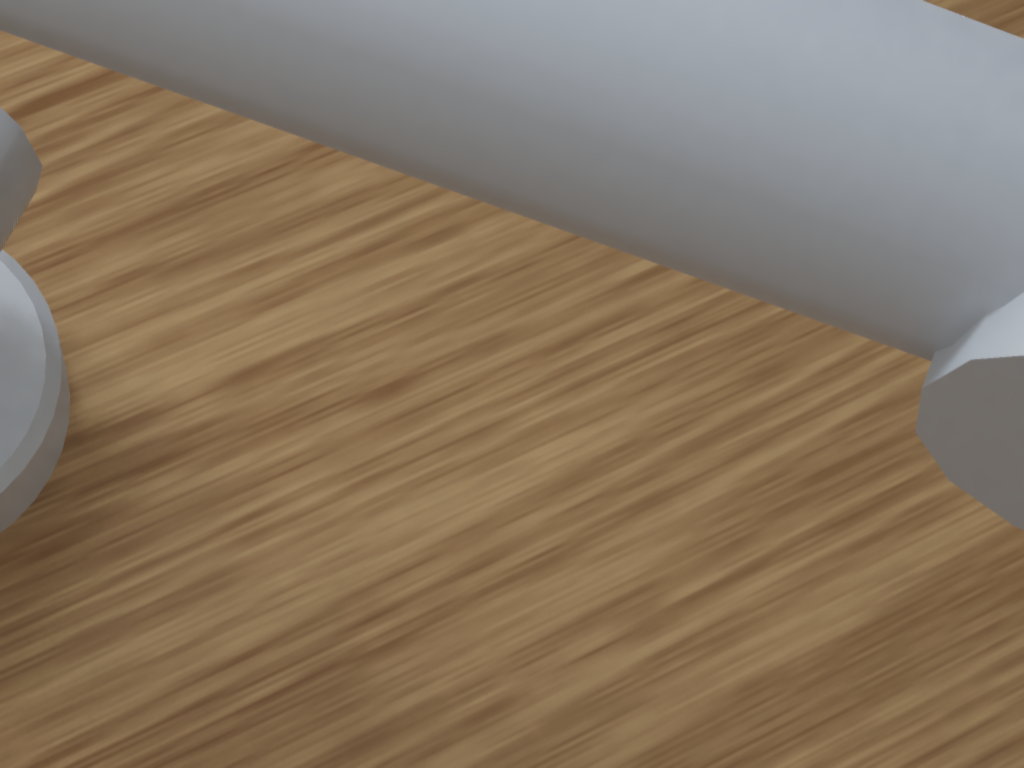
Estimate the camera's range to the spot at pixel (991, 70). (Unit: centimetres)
34.4 cm
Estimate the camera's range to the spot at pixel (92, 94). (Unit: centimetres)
65.9 cm
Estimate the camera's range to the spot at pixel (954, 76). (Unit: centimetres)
34.2 cm
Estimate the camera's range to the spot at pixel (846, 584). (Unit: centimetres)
62.4 cm
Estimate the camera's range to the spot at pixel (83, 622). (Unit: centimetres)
59.5 cm
